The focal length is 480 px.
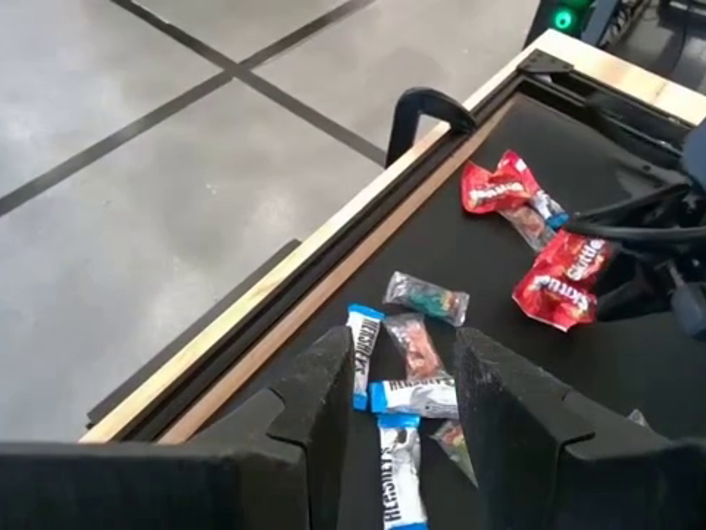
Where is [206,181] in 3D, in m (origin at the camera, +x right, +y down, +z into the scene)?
(-0.520, -0.296, 1.709)

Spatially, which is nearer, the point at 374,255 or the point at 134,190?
the point at 374,255

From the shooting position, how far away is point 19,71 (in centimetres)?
202.8

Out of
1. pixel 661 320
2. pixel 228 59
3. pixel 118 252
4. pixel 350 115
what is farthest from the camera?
pixel 228 59

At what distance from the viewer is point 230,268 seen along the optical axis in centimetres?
150.1

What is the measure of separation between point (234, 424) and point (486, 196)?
1.588 ft

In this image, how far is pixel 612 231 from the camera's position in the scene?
0.299 metres

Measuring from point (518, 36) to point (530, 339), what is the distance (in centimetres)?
242.0

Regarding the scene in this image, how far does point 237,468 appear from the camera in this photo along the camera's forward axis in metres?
0.034

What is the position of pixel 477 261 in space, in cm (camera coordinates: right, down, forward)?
(12.5, -0.4, 47.8)

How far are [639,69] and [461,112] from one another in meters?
0.347

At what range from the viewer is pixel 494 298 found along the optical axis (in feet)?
1.490

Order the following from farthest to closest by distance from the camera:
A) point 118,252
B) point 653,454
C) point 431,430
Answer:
point 118,252 → point 431,430 → point 653,454

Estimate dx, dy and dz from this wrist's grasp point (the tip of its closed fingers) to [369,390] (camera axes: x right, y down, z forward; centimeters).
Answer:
(0.1, 8.4, 28.3)

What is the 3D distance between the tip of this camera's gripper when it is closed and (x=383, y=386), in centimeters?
28.9

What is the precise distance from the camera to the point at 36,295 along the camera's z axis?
1.413 metres

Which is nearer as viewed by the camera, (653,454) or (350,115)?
(653,454)

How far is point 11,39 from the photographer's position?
7.101ft

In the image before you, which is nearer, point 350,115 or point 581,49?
point 581,49

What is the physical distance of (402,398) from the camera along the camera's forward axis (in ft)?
1.238

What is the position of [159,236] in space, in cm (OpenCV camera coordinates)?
(-62.8, -9.3, 156.0)

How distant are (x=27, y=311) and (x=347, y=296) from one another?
4.356 ft

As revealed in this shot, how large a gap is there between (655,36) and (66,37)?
2.754 m

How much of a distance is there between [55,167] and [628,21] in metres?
2.418

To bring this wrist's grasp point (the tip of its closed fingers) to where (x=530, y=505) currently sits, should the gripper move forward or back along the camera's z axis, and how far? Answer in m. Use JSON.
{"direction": "back", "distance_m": 0.040}

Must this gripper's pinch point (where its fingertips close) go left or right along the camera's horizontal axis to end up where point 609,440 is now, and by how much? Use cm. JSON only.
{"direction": "right", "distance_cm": 2.0}

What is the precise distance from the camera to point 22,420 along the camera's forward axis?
1.207 metres
